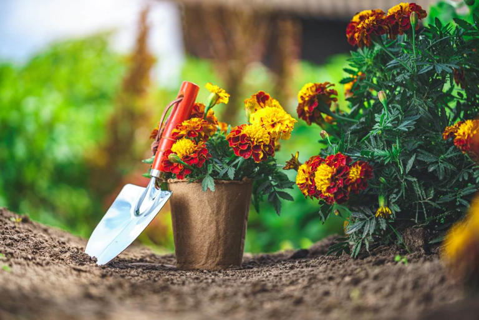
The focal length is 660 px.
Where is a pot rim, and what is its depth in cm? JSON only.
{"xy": [216, 181], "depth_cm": 81.4}
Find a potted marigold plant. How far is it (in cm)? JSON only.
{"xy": [223, 178], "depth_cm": 81.4}
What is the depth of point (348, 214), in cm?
79.1
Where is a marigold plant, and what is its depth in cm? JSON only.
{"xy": [231, 147], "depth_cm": 82.6}
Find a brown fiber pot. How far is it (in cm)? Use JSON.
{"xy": [209, 223], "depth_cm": 81.9}
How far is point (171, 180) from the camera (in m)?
0.834
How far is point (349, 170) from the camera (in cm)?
72.9
